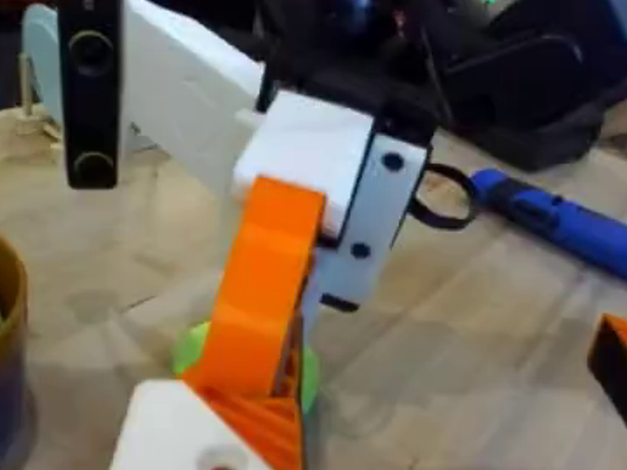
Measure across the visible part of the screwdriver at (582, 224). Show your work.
True size ~ 4.4 cm
Edges: (570, 251), (590, 209)
Size in pixels = sqrt((590 - 570)**2 + (251 - 209)**2) = 47 px
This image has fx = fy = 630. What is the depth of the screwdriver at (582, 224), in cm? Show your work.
Depth = focal length * true size / size in pixels = 630 * 4.4 / 47 = 59.0 cm
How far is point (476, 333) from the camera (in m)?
0.49
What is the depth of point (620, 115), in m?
1.34
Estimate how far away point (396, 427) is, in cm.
39.1
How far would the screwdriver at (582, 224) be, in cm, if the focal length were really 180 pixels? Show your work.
Depth = focal length * true size / size in pixels = 180 * 4.4 / 47 = 16.9 cm
